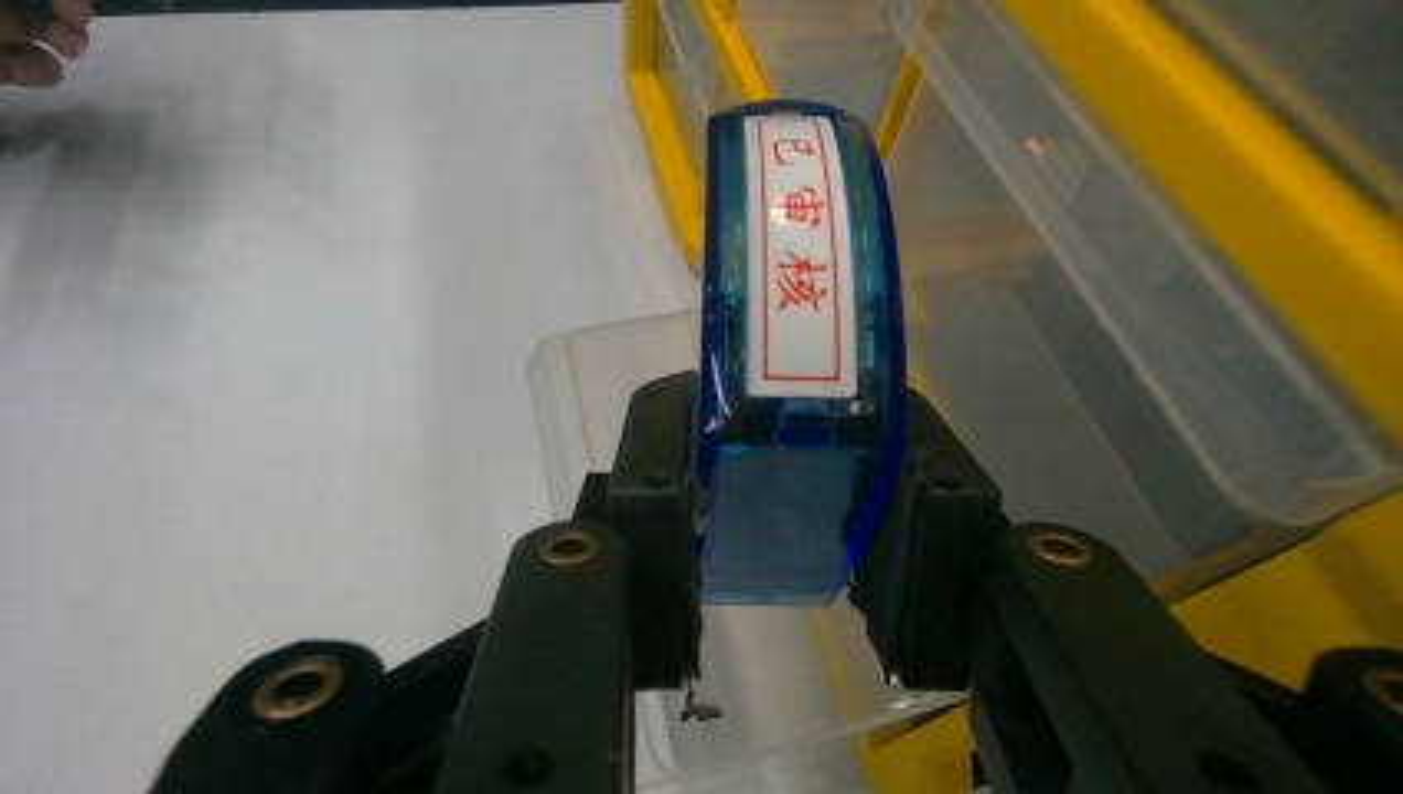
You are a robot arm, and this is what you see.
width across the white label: 1.1 cm
